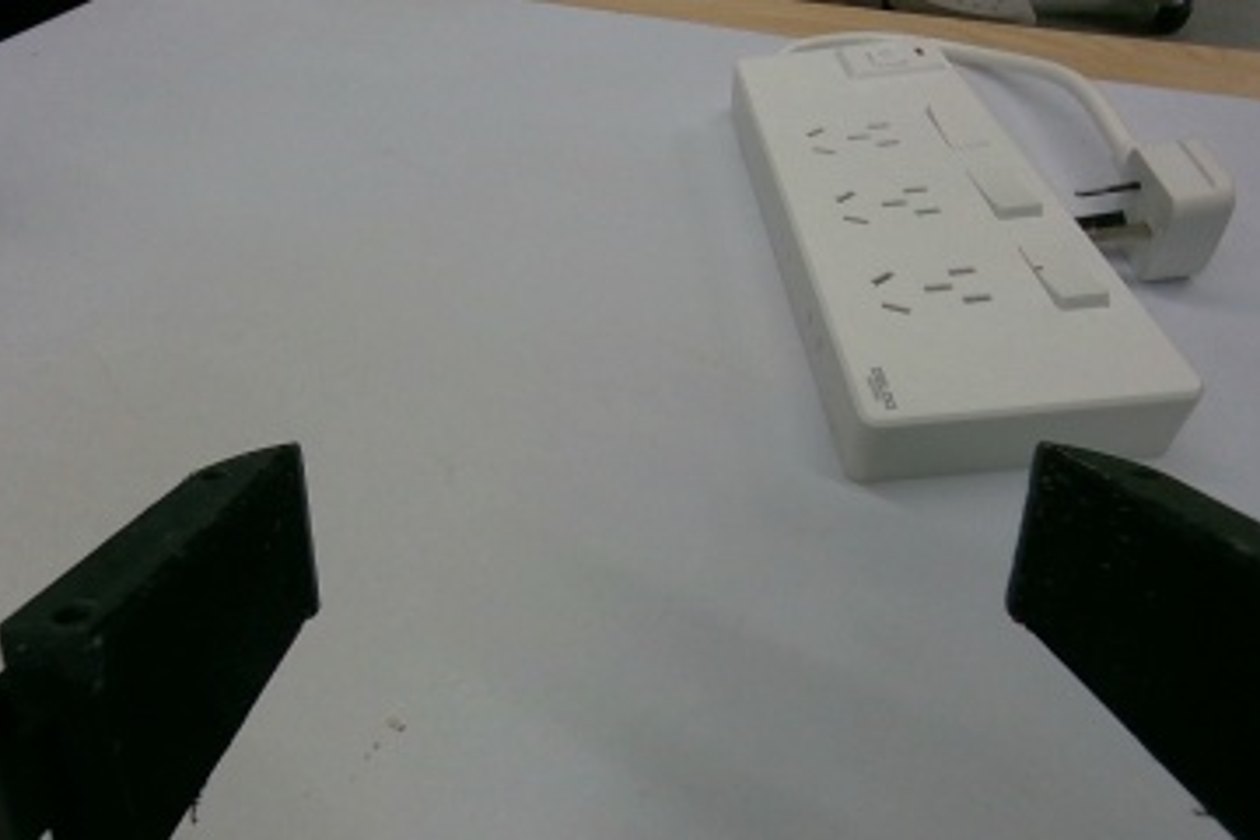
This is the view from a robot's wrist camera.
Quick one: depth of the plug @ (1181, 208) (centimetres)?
about 22.6 centimetres
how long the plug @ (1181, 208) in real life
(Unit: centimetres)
about 4.1 centimetres
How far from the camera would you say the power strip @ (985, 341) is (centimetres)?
about 20.5 centimetres
